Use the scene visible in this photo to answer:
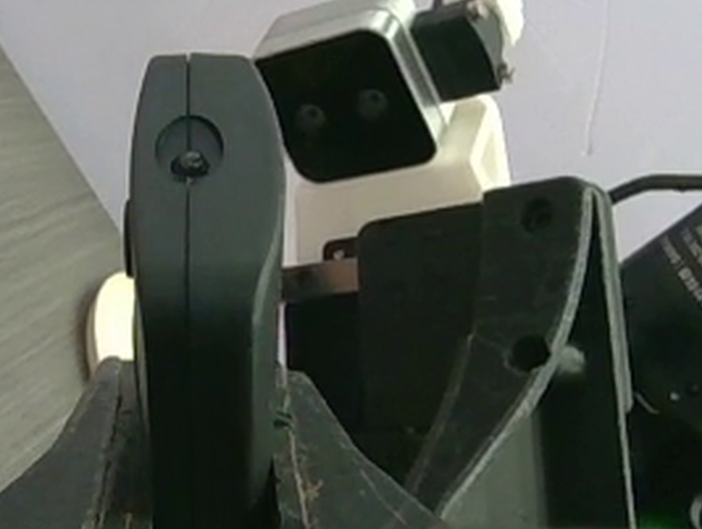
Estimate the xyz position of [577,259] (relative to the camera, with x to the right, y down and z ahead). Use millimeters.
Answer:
(44, -1, 212)

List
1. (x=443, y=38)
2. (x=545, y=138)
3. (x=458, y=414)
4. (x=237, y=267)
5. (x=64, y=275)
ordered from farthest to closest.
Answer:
(x=545, y=138)
(x=64, y=275)
(x=443, y=38)
(x=458, y=414)
(x=237, y=267)

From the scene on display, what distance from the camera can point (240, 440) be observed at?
93 millimetres

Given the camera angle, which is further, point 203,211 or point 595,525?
point 595,525

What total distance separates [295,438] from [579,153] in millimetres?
660

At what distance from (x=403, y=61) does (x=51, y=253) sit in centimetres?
43.3

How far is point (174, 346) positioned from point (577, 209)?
0.143m

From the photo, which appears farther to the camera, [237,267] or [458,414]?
[458,414]

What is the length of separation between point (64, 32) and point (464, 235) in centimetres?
59.5

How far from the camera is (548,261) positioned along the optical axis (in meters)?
0.213

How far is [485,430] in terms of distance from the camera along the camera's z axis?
7.54 inches

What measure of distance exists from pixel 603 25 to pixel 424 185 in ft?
1.645

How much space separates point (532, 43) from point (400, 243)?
0.520 metres

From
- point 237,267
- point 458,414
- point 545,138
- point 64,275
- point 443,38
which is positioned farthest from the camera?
point 545,138

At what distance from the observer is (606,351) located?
0.712ft

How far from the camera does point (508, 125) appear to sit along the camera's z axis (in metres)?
0.745

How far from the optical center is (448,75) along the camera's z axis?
0.260 m

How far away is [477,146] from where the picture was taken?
0.266m

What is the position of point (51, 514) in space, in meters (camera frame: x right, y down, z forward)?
(-0.026, 0.022, 0.087)

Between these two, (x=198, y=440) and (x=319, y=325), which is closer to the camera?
(x=198, y=440)

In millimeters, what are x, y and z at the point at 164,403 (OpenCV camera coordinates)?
(-17, 12, 90)

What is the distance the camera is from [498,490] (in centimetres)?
19.4

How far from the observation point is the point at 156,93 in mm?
92
